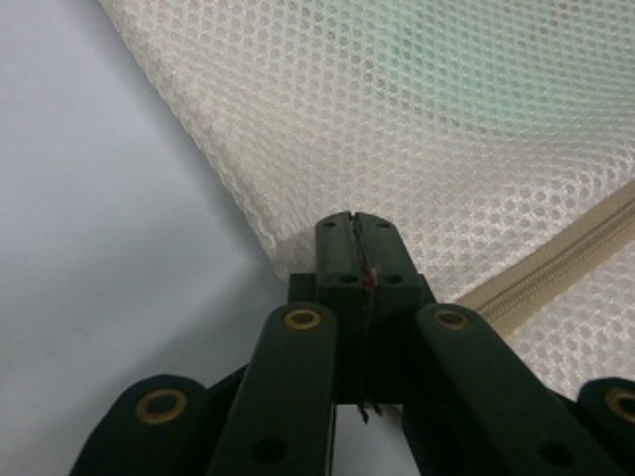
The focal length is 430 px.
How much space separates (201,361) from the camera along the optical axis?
10.0cm

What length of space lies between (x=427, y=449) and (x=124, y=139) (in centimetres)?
10.7

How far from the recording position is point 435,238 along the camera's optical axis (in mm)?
104

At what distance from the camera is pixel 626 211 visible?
121mm

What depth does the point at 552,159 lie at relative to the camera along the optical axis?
0.433 feet

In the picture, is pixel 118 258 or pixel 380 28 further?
pixel 380 28

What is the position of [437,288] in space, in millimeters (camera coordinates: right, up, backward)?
(28, -12, -100)

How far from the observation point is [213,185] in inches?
4.67

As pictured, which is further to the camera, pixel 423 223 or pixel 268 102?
pixel 268 102

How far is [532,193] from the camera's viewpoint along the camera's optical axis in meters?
0.11

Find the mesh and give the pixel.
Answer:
(487, 127)

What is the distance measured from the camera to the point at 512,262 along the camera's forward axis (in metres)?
0.10

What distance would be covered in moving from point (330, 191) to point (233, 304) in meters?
0.04

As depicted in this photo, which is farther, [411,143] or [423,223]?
[411,143]

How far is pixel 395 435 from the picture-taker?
9.3cm

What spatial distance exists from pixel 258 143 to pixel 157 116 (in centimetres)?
3.1

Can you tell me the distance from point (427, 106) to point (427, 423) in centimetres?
10.2

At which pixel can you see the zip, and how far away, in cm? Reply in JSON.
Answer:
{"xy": [606, 225], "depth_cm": 11.6}

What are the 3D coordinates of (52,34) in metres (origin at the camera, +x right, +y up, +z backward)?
(-0.080, 0.062, -0.129)
